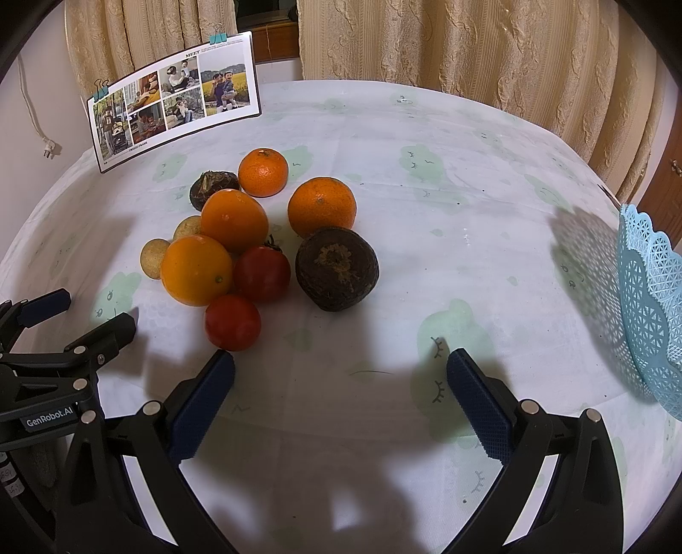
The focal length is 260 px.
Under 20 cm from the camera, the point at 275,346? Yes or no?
yes
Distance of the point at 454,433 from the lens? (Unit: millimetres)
92 mm
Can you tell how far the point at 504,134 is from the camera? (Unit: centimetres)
29.3 cm
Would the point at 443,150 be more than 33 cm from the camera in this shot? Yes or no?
no
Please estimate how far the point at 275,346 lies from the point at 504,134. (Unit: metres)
0.415 m
